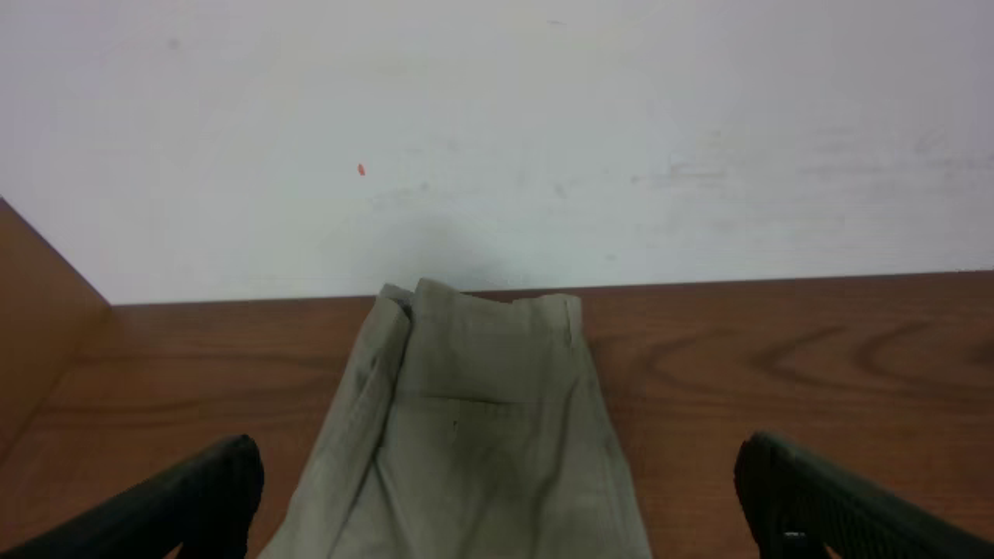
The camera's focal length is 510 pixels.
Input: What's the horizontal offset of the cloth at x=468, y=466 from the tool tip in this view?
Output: Left: 0.026 m.
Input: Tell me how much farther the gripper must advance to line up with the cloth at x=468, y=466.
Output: Roughly 0.218 m.
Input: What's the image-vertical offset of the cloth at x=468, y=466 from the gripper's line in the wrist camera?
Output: Down: 0.231 m.
